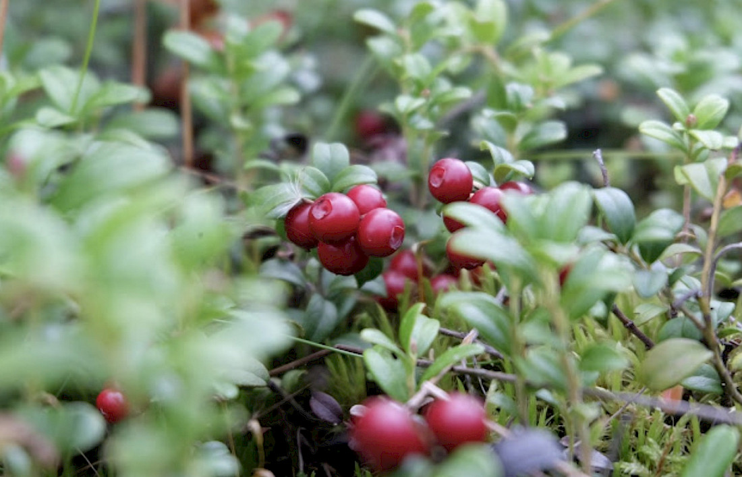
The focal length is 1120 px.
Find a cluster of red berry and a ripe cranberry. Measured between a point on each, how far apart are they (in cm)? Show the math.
Cluster of red berry: pixel (413, 431), depth ≈ 12.0 cm
Ripe cranberry: pixel (386, 434), depth ≈ 11.9 cm
Gap in the image plane ≈ 0.3 cm
Depth gap = 12.0 − 11.9 = 0.1 cm
Distance = √(gap in the image plane² + depth gap²) = √(0.3² + 0.1²) = 0.3 cm
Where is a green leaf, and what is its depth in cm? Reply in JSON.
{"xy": [672, 363], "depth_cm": 13.8}
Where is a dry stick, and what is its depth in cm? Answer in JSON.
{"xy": [632, 327], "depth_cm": 14.9}
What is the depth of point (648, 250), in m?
0.146
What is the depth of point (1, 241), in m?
0.110
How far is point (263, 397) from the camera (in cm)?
15.9
